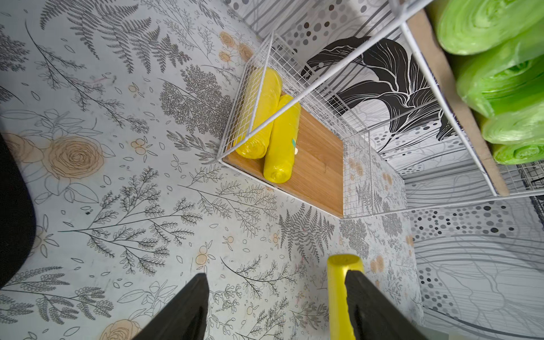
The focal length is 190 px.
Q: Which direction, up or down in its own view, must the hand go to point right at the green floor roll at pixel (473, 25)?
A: Up
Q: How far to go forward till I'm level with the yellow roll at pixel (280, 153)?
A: 20 cm
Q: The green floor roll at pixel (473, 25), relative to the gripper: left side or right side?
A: Right
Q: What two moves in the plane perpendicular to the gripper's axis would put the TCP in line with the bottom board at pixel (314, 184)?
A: 8 cm right; 11 cm down
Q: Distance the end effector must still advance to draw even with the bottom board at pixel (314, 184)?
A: 27 cm
